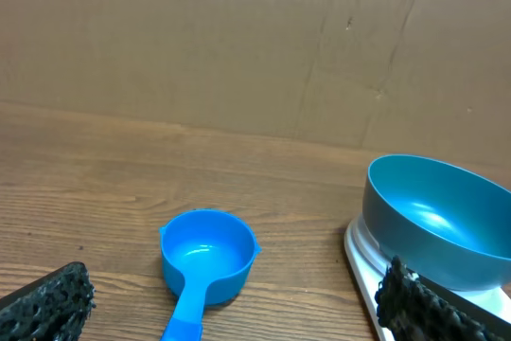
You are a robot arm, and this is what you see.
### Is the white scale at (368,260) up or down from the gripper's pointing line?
down

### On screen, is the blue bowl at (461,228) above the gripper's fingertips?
Yep

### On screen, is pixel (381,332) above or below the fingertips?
Below

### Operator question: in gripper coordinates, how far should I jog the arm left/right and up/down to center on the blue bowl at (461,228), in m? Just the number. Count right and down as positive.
[0.255, 0.144]

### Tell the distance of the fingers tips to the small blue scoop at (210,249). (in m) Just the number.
0.230

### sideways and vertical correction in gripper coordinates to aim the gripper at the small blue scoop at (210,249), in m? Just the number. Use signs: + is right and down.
[-0.033, 0.140]

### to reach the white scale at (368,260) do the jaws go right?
Yep

